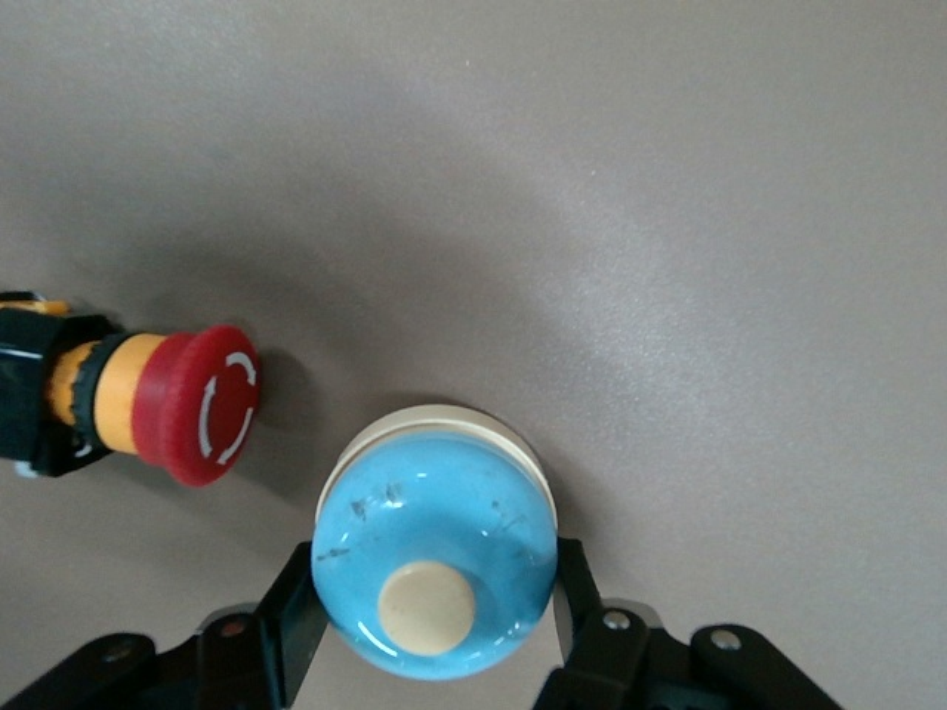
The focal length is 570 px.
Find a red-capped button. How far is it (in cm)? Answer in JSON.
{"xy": [196, 406], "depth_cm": 12.6}
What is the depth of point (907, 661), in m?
0.17
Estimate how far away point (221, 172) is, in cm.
14.8
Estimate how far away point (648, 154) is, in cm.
14.9
